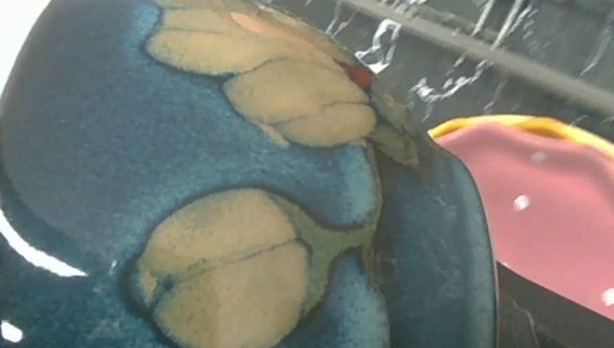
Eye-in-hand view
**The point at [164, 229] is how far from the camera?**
0.07 meters.

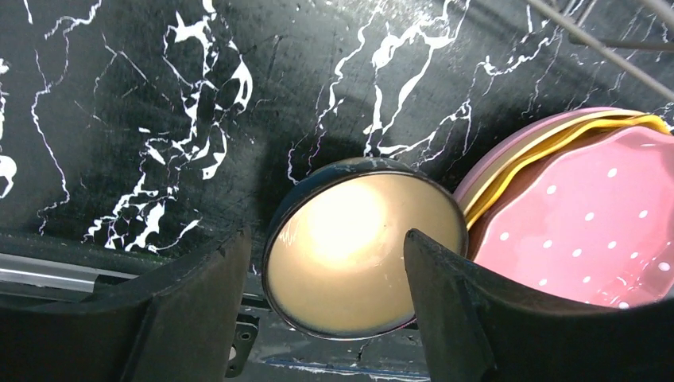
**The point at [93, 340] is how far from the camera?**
0.05 meters.

